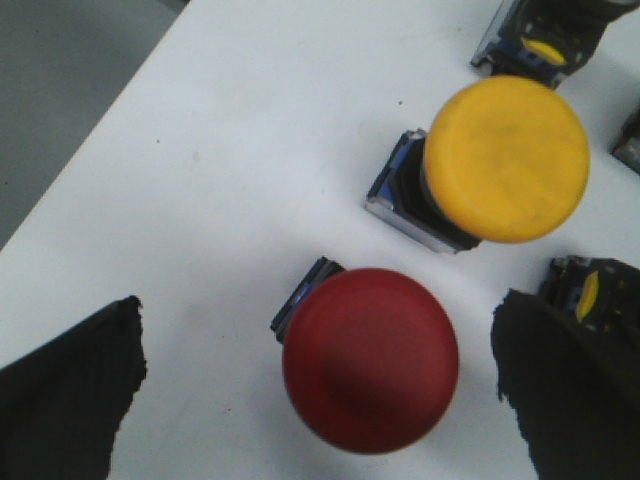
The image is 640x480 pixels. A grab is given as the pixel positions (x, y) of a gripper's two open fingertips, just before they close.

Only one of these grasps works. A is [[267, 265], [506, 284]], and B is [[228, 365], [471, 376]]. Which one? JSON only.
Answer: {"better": "B", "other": "blocked"}

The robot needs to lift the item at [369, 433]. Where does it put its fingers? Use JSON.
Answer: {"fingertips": [[228, 355], [474, 347]]}

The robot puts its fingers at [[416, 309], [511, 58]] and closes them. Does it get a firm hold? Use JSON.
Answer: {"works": false, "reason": "blocked"}

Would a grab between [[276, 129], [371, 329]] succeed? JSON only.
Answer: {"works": false, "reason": "misses"}

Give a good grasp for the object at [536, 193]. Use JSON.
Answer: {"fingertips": [[417, 84], [512, 277]]}

